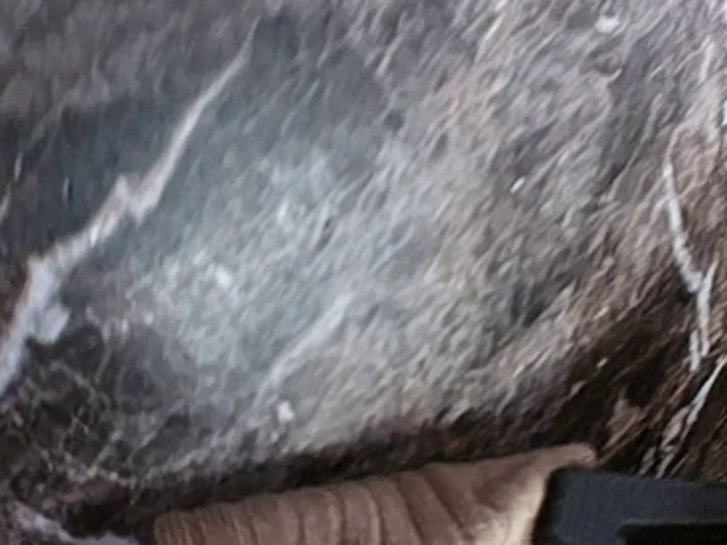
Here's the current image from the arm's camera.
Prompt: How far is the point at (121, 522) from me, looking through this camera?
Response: 8.4 centimeters

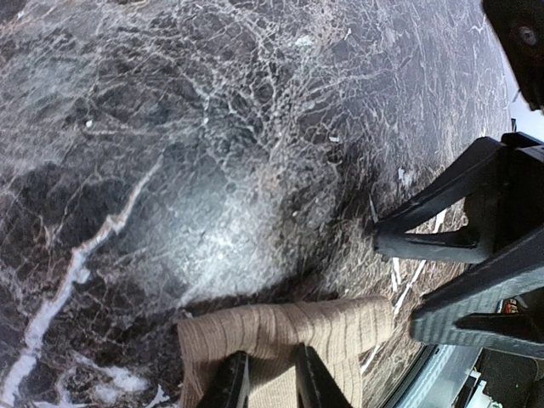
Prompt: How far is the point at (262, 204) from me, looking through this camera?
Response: 9.7 centimeters

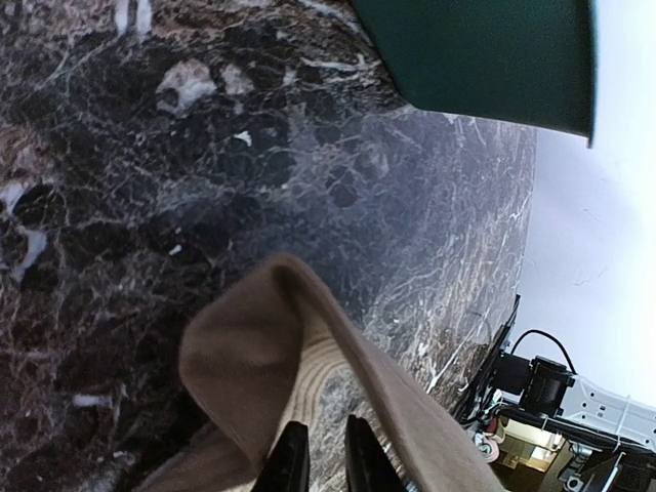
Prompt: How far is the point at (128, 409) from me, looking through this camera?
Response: 8.0 centimeters

